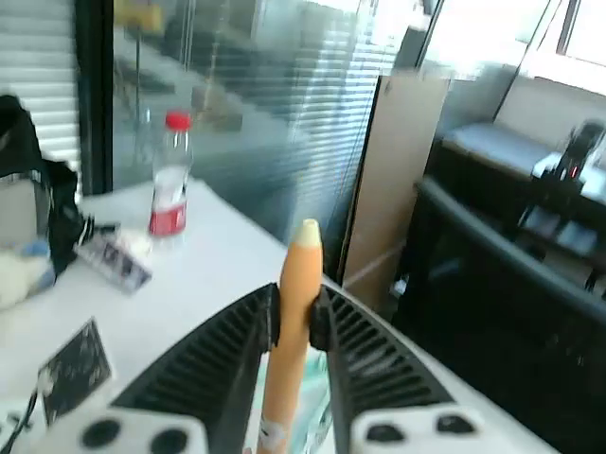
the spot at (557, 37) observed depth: 164 cm
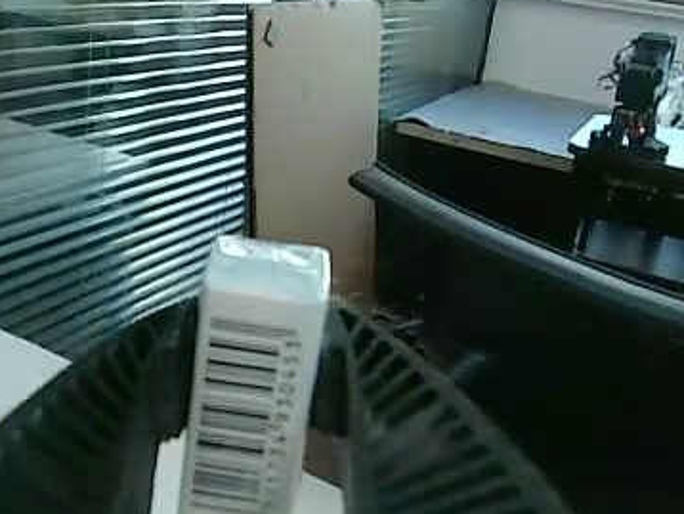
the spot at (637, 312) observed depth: 54 cm
